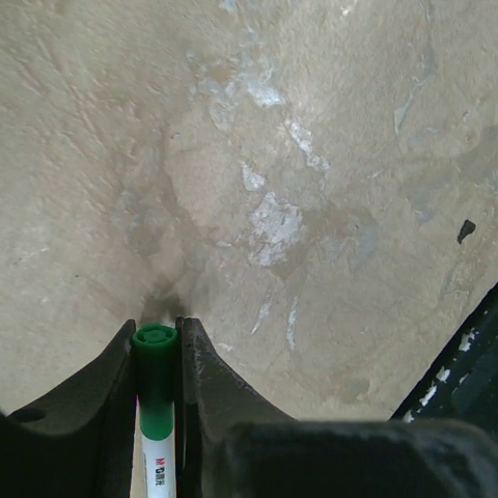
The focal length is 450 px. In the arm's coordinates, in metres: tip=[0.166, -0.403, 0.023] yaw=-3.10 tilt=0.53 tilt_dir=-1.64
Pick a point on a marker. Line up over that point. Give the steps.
Marker: pixel (155, 339)
Spot straight below the gripper: (166, 328)
Offset right in the image ≈ -0.004 m
Offset up in the image ≈ 0.004 m
Image right, in the arm's axes = (cos(yaw), sin(yaw)) = (cos(-3.10), sin(-3.10)) = (-0.999, -0.042)
Image up, in the arm's axes = (-sin(yaw), cos(yaw)) = (0.042, -0.999)
Move = offset right × image right + offset up × image up = -0.004 × (-0.999, -0.042) + 0.004 × (0.042, -0.999) = (0.004, -0.004) m
New position = tip + move = (0.166, -0.403) + (0.004, -0.004) = (0.170, -0.407) m
Distance to move = √(0.004² + (-0.004)²) = 0.006 m
Lined up to begin with (within 0.02 m)? 0.006 < 0.02, so yes
